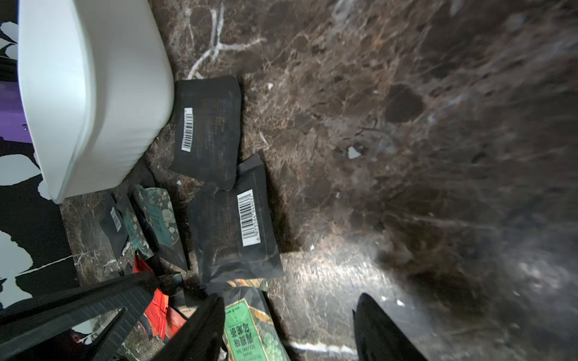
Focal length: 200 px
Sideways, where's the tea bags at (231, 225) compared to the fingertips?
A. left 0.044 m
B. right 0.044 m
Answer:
A
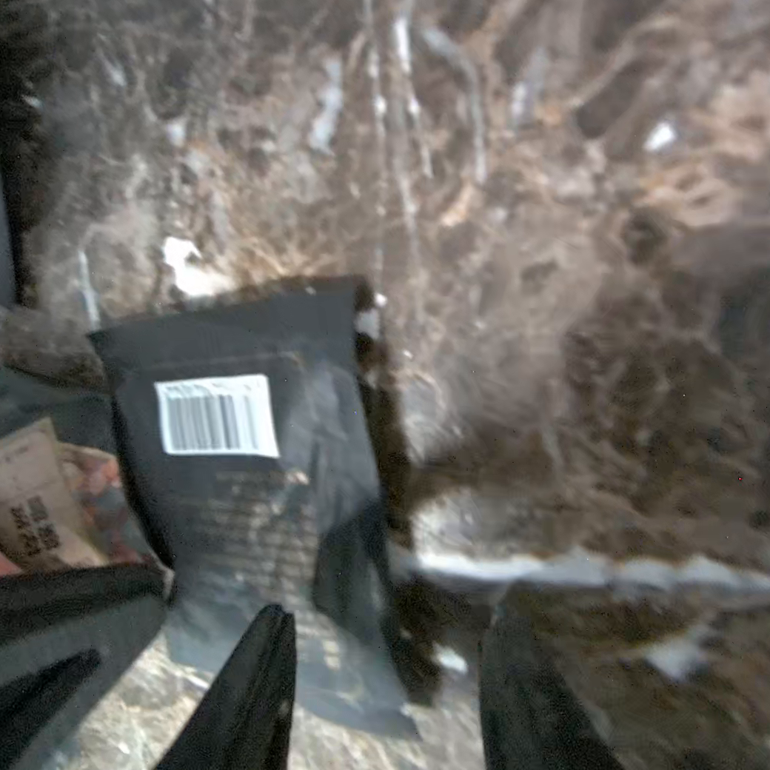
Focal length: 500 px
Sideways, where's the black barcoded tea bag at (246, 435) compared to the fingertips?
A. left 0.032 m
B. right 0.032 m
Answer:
A
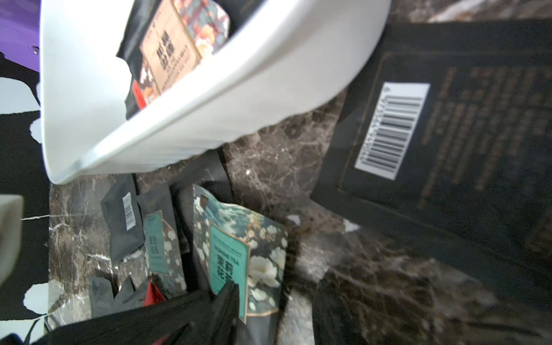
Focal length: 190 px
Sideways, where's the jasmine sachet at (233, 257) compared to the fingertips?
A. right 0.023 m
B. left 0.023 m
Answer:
B
